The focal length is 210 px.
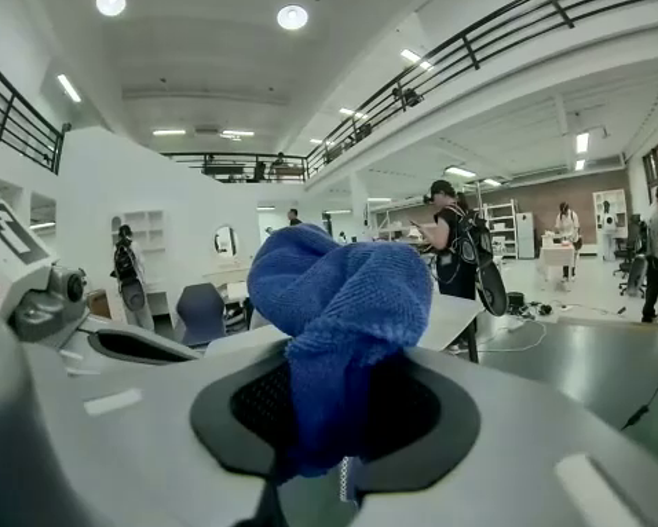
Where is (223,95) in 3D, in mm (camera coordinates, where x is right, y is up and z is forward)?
(-3288, 4945, 4728)

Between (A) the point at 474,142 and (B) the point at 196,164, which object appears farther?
(B) the point at 196,164

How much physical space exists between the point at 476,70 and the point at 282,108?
20.724 ft

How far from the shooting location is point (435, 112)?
2003 millimetres

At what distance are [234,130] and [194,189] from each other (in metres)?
5.107

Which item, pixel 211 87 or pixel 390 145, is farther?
pixel 211 87

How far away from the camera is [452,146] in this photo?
9.470 feet

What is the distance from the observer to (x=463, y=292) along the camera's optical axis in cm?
142.7

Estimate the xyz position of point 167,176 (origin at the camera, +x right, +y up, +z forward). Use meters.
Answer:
(-2.823, 1.418, 2.903)

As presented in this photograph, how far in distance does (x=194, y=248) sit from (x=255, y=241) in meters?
1.108

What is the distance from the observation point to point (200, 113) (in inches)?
207.07

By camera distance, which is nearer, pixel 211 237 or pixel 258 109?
pixel 211 237

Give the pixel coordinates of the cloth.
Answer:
[336,310]

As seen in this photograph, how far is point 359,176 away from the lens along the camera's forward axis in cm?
379.5

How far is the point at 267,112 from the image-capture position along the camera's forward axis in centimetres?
588.7

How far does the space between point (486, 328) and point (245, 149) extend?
968.5 cm

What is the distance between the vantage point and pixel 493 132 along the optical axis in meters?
2.347

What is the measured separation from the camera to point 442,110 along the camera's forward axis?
1918 millimetres
